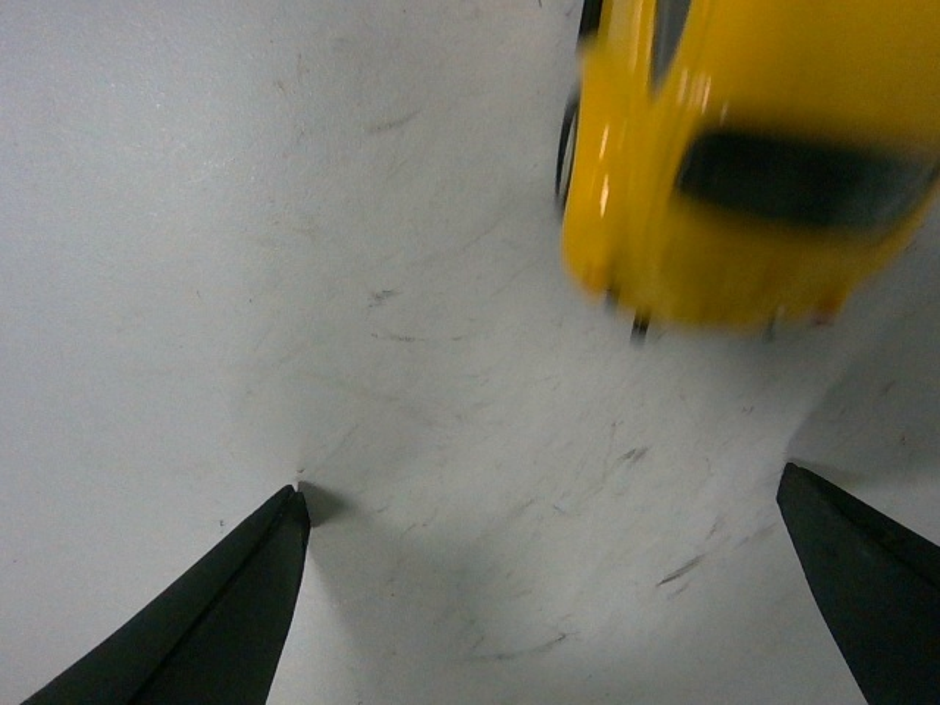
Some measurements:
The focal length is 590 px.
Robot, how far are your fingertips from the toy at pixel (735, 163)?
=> 6.2 centimetres
